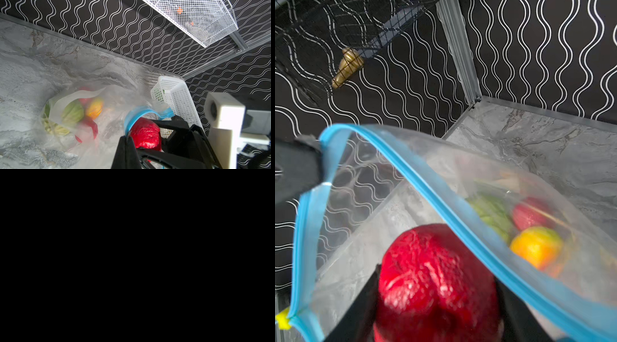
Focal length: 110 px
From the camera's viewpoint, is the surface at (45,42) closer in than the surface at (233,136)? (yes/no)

No.

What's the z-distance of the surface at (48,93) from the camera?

12.4 in.

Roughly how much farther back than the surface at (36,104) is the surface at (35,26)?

3.2 in.

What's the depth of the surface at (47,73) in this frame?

13.0 in.

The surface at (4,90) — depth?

10.0 in.

